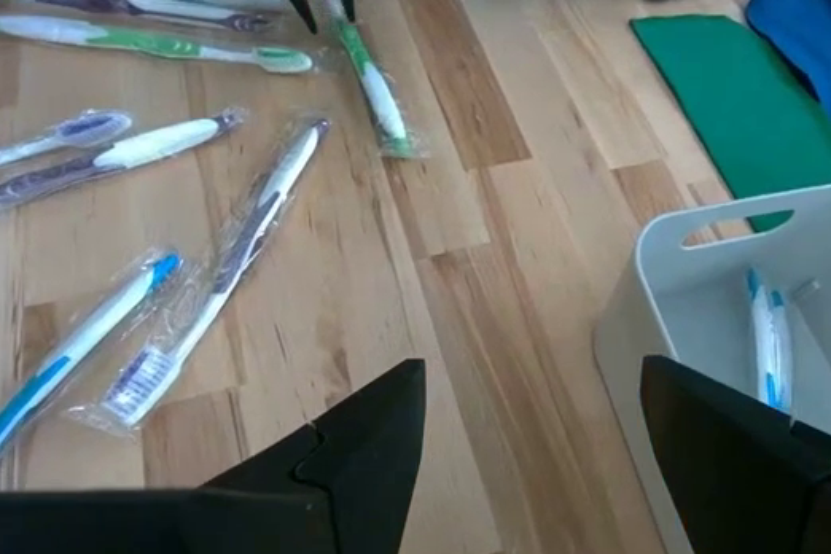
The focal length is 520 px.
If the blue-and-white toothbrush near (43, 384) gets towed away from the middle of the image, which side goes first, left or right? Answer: Left
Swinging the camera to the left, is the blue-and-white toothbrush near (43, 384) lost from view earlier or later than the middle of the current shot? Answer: Later
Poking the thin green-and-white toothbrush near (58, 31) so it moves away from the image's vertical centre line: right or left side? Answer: Right
